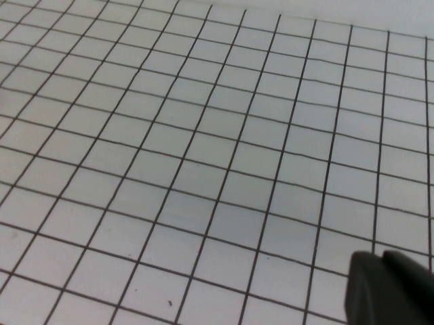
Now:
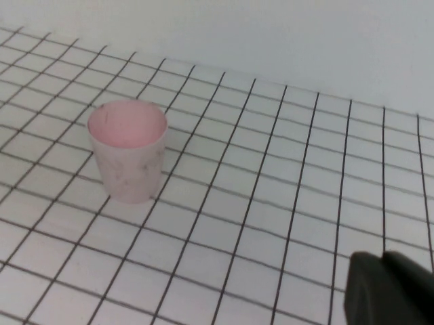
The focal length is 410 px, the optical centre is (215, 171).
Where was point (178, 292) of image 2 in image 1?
[212, 254]
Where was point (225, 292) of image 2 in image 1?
[260, 252]
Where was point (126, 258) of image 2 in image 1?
[157, 222]
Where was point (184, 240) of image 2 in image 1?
[215, 200]
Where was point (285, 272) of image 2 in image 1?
[322, 227]
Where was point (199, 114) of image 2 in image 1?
[220, 61]
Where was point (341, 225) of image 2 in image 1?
[380, 173]
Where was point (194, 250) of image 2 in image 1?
[225, 210]
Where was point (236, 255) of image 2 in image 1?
[270, 213]
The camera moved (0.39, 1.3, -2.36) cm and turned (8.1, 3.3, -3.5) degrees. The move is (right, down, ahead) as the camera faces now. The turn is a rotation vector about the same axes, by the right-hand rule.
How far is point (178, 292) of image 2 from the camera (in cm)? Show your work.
Same point in image 1: (212, 254)
Lens distortion: small
With the camera's turn undone = (212, 254) rotated by (-8.1, -3.3, 3.5) degrees = (181, 316)
Disparity in y = 316 − 292 = 24 px
Pixels from centre = 316 − 171 = 145 px
Depth = (focal length × move down − pixels from centre × move ahead) / disparity = (410 × 1.3 − 145 × (-2.36)) / 24 = (533 − (-342.2)) / 24 = 875.2 / 24 = 36.5 cm
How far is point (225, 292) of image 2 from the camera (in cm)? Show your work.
Same point in image 1: (260, 252)
Lens distortion: small
With the camera's turn undone = (260, 252) rotated by (-8.1, -3.3, 3.5) degrees = (230, 316)
Disparity in y = 316 − 292 = 24 px
Pixels from centre = 316 − 171 = 145 px
Depth = (focal length × move down − pixels from centre × move ahead) / disparity = (410 × 1.3 − 145 × (-2.36)) / 24 = (533 − (-342.2)) / 24 = 875.2 / 24 = 36.5 cm
